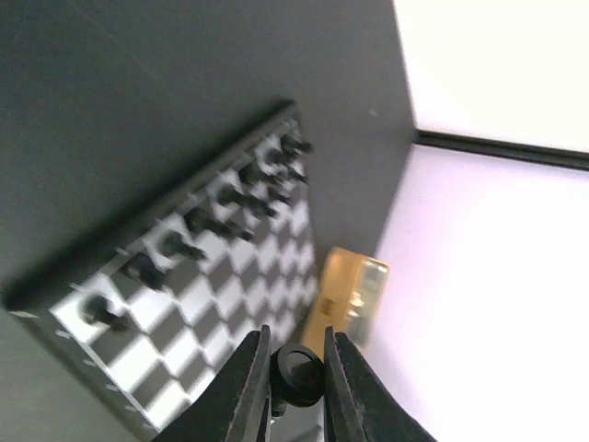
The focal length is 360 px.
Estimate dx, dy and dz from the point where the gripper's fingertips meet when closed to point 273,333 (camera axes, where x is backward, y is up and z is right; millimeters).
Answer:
(-335, -98, -27)

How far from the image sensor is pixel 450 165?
0.874 m

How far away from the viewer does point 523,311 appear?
72.1 centimetres

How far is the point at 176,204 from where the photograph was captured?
0.251 meters

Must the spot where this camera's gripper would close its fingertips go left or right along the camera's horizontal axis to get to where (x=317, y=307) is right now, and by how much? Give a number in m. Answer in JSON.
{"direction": "right", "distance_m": 0.033}

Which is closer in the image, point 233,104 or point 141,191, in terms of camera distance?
point 141,191

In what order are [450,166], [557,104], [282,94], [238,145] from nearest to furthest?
[238,145], [282,94], [557,104], [450,166]

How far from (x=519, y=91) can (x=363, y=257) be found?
0.445m

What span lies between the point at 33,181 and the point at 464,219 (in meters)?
0.823

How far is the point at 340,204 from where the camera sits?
55.1 centimetres

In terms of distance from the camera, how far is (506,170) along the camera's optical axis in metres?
0.820

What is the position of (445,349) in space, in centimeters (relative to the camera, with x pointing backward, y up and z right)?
(-75.2, -26.4, 31.5)

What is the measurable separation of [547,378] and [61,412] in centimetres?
78.3

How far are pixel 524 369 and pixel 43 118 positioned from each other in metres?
0.834

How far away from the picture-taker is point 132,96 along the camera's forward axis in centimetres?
21.9

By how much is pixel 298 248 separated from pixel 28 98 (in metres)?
0.303

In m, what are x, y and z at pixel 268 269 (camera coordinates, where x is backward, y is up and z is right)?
(-0.382, -0.048, -0.029)

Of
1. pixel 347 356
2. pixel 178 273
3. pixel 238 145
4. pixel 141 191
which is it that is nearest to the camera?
pixel 347 356

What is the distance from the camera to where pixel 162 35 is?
226 millimetres

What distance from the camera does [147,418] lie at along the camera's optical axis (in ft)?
0.916

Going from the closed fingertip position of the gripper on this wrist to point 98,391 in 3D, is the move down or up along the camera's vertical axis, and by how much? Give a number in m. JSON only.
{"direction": "down", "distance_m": 0.077}

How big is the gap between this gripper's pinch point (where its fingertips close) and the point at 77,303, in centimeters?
16.8

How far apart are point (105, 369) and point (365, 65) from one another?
0.472 m

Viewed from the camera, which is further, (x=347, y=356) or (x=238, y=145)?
(x=238, y=145)

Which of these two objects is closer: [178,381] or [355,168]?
[178,381]

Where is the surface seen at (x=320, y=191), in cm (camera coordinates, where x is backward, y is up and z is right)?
(-48.2, 4.2, 3.3)

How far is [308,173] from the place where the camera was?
440 mm
